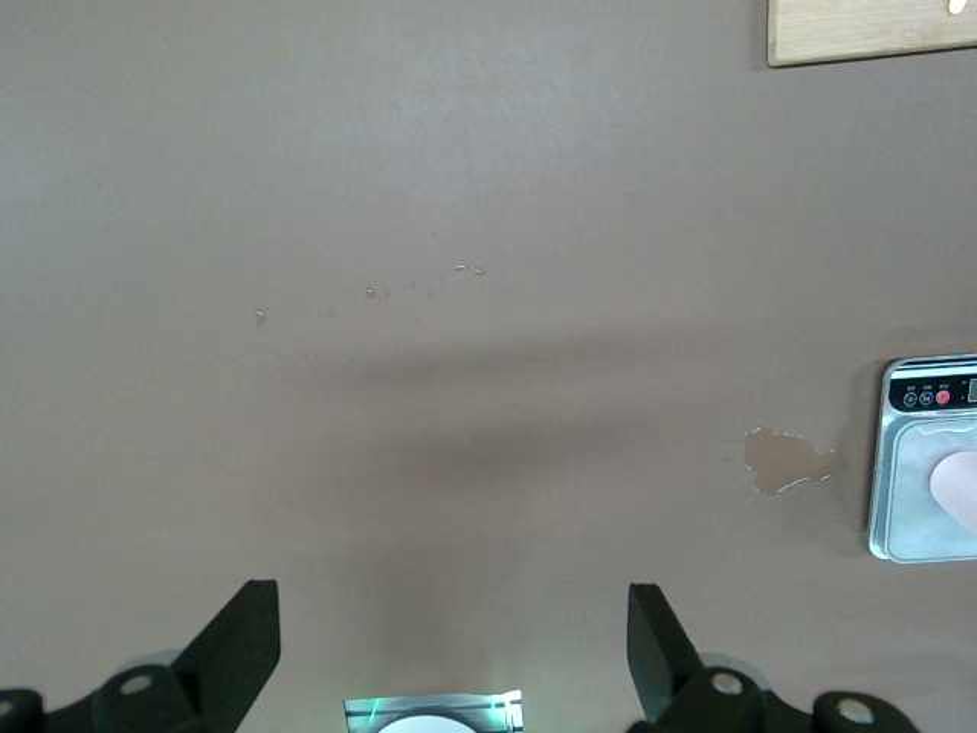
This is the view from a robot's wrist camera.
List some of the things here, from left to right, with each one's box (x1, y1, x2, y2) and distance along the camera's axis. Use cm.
1. water puddle: [743, 426, 841, 495]; 56.5 cm
2. silver digital kitchen scale: [869, 354, 977, 563]; 54.0 cm

